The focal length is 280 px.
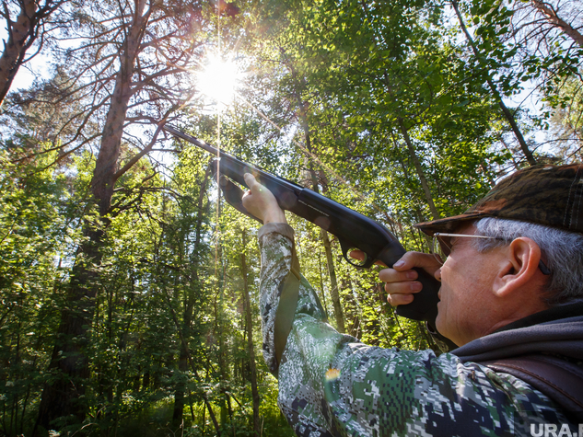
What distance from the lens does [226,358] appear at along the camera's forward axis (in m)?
9.94

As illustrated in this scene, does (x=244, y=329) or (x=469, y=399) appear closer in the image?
(x=469, y=399)

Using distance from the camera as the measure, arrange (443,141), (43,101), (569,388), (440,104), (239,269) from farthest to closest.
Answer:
(239,269)
(43,101)
(443,141)
(440,104)
(569,388)

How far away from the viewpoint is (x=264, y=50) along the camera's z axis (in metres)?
7.36

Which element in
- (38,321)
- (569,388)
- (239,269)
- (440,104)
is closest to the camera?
(569,388)

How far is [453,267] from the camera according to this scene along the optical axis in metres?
1.15

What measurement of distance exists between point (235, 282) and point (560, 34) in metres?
12.1

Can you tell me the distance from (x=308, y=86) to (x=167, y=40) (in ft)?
17.8

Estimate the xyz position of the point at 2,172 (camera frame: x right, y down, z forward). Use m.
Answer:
(-4.50, -0.72, 3.99)

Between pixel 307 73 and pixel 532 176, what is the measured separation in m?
5.32

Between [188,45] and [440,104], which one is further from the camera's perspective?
[188,45]

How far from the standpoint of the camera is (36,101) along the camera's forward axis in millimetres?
7566

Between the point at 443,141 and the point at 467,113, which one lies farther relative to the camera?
the point at 443,141

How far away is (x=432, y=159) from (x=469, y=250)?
574 cm

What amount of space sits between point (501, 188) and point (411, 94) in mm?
3212

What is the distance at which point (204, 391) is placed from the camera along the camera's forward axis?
5.05 m

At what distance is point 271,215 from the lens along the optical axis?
1.46 metres

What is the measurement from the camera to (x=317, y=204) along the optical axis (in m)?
2.13

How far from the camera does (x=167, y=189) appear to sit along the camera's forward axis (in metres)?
8.28

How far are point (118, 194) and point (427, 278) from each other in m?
9.61

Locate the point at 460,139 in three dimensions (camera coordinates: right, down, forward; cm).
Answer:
(342, -162, 593)

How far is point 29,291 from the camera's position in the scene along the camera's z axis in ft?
12.9

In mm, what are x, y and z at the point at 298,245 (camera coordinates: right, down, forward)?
(213, 917, 9723)
